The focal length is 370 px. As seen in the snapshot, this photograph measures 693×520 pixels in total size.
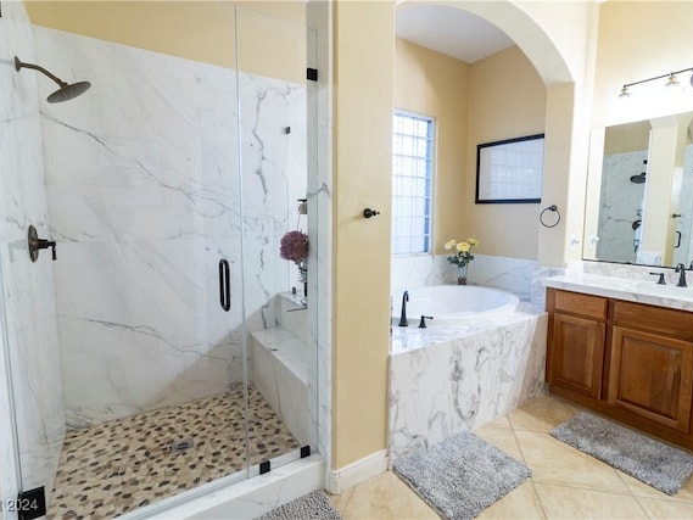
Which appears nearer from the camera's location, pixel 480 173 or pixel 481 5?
pixel 481 5

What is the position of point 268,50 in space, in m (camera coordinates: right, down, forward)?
(-0.53, -1.43, 2.53)

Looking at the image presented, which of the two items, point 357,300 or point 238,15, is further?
point 238,15

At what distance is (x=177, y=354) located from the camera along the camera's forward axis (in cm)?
258

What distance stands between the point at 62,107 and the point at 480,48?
323cm

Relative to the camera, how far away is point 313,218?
1.75 m

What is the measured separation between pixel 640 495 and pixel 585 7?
10.1ft

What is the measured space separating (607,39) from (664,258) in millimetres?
1636

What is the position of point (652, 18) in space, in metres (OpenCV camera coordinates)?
(2.05, -1.62, 2.40)

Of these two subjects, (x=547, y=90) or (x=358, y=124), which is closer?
(x=358, y=124)

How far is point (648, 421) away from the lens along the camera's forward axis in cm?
213

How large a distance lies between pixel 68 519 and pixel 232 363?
1.21 meters

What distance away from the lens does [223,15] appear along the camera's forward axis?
2.48 meters

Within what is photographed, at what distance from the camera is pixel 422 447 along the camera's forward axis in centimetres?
202

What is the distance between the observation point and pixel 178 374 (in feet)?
8.46

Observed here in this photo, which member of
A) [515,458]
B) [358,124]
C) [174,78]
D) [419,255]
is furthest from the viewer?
[419,255]

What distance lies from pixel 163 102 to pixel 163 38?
392 millimetres

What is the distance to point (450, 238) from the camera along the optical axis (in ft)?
12.1

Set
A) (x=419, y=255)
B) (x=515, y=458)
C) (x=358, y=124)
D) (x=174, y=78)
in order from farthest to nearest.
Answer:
(x=419, y=255), (x=174, y=78), (x=515, y=458), (x=358, y=124)

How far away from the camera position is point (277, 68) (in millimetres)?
2599

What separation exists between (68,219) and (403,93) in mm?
2664

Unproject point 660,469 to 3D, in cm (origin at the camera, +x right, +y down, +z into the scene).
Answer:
(162, 108, 185)

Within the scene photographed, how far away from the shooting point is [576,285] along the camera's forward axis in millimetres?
2408
